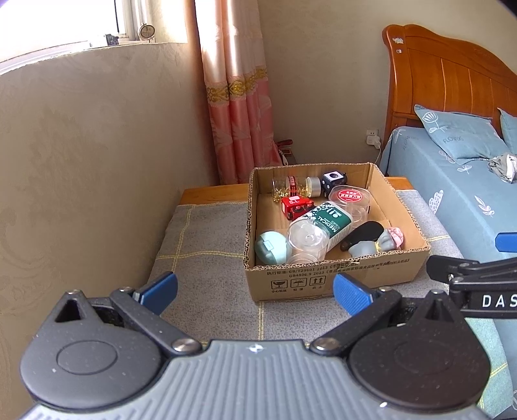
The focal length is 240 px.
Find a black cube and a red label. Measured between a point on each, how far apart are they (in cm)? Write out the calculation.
Black cube: at (334, 180), depth ≈ 42.3 cm
Red label: at (350, 198), depth ≈ 38.3 cm
Offset across the image ≈ 3.8 cm
Depth offset = 42.3 - 38.3 = 4.0 cm
Straight-line distance = √(offset across the image² + depth offset²) = √(3.8² + 4.0²) = 5.5 cm
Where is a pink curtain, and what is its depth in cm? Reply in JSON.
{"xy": [239, 113], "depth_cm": 68.4}
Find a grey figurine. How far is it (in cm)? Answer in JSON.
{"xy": [374, 245], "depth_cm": 30.4}
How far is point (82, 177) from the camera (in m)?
0.237
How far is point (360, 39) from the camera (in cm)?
97.4
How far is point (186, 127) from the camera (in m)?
0.596
